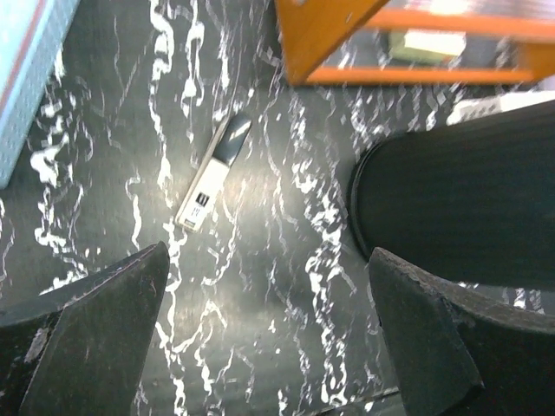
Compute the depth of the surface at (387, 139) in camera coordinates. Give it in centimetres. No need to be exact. 52 centimetres
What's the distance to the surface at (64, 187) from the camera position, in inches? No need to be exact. 15 inches
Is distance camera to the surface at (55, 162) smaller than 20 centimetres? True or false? false
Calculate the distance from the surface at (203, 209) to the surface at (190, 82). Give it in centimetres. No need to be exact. 17 centimetres
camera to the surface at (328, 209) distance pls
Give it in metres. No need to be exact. 0.49 metres
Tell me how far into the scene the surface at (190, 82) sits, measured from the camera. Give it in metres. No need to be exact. 0.43 metres
